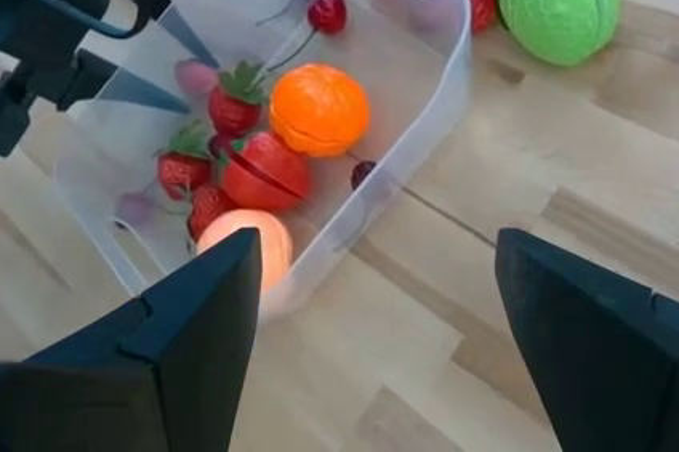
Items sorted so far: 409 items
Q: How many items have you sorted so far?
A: I have sorted 409 items so far.
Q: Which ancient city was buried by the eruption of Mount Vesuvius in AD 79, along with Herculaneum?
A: Pompeii was buried along with Herculaneum when Mount Vesuvius erupted in AD 79.
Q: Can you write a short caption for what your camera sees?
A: A clear plastic bin of colourful fruit, possibly toys, sits on a wooden surface in view of a robot's gripper.
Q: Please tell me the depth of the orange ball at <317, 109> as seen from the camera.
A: 259 mm
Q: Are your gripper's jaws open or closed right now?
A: My gripper's jaws are open, with a wide gap between them.
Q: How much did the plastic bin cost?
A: I can't tell its price from a photo.
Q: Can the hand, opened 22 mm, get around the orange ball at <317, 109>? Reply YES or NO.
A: NO
